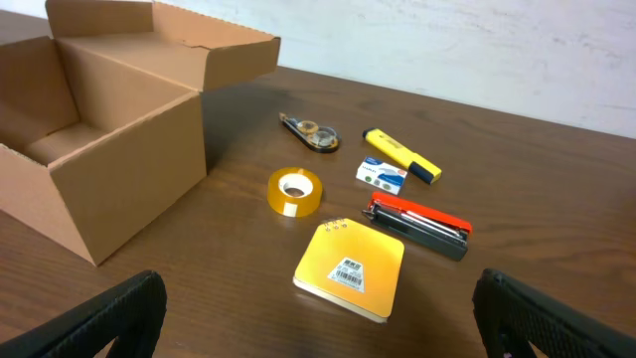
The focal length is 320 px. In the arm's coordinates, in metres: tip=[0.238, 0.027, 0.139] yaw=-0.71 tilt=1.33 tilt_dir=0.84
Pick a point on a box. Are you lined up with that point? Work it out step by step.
Box: at (118, 189)
Going straight down, the gripper lands: below the image
Error right in the image ≈ -0.140 m
Error up in the image ≈ 0.129 m
Image right, in the arm's axes = (cos(yaw), sin(yaw)) = (cos(-0.71), sin(-0.71)) = (0.758, -0.652)
Image up, in the arm's axes = (-sin(yaw), cos(yaw)) = (0.652, 0.758)
Move = error right × image right + error up × image up = -0.140 × (0.758, -0.652) + 0.129 × (0.652, 0.758) = (-0.022, 0.189) m
Target = tip + move = (0.238, 0.027) + (-0.022, 0.189) = (0.216, 0.216) m
Length of the move = √((-0.022)² + 0.189²) = 0.190 m
Lined up (within 0.02 m)? 0.190 ≥ 0.02, so no
